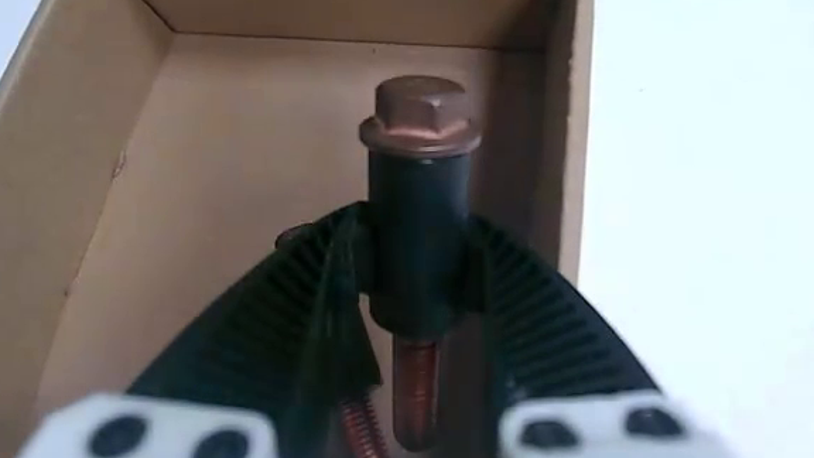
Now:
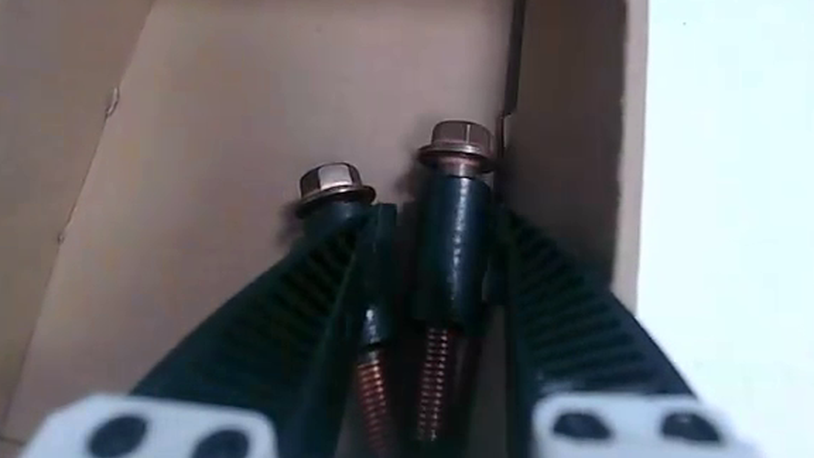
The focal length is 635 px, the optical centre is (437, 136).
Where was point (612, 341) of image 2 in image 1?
on the gripper
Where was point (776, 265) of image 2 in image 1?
[749, 334]
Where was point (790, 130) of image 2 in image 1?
[758, 212]
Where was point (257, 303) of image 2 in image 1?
on the gripper
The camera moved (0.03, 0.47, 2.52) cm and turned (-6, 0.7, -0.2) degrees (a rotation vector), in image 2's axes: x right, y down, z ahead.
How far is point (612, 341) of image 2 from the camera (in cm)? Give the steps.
Match in image 1: it moves with the camera, so can't triangulate
Estimated depth ≈ 9.4 cm
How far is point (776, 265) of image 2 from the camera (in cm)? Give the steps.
Match in image 1: (749, 334)
Lens distortion: small
Without the rotation = (749, 334) rotated by (6, -0.7, 0.2) degrees = (731, 263)
Disparity in x = 731 - 776 = -45 px
Pixels from centre = 731 - 437 = 294 px
Depth = (focal length × move right - pixels from centre × move ahead) / disparity = (635 × 0.03 - 294 × 2.52) / (-45) = (19.05 - 740.88) / (-45) = -721.83 / (-45) = 16.0 cm
